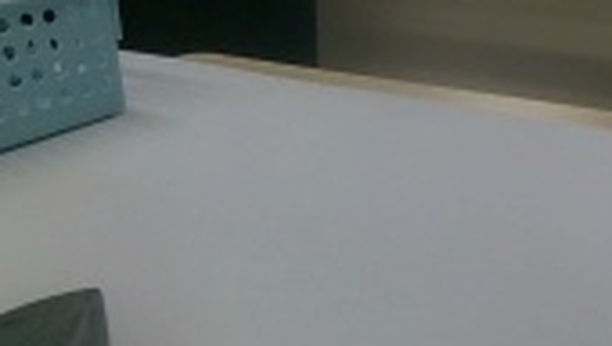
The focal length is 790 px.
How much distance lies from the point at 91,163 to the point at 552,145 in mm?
258

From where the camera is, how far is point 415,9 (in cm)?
177.5

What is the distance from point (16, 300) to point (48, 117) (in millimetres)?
211

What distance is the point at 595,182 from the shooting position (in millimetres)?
378

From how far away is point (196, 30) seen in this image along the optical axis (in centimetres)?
135.8

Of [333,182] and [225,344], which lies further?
[333,182]

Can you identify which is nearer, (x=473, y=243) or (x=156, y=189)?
(x=473, y=243)

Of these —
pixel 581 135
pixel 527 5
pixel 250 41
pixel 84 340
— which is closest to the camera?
pixel 84 340

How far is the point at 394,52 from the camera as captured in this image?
184.9cm

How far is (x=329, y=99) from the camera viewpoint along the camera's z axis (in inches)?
21.44

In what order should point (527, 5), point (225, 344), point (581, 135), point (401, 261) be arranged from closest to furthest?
point (225, 344) < point (401, 261) < point (581, 135) < point (527, 5)

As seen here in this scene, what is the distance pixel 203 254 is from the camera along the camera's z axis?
341 millimetres

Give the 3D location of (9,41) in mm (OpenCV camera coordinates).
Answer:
(-164, -72, 476)

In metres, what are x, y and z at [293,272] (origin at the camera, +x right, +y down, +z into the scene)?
(-0.004, 0.040, 0.317)

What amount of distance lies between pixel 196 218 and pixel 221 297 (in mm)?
80

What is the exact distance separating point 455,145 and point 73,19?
242 millimetres

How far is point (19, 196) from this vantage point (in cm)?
42.1

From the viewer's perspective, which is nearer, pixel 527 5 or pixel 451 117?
pixel 451 117

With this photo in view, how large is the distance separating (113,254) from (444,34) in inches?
58.80

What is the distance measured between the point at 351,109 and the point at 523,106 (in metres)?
0.14

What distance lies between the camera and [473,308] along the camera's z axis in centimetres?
27.9

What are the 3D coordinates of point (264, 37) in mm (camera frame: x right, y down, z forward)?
(-67, -238, 1469)

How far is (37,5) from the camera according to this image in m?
0.48
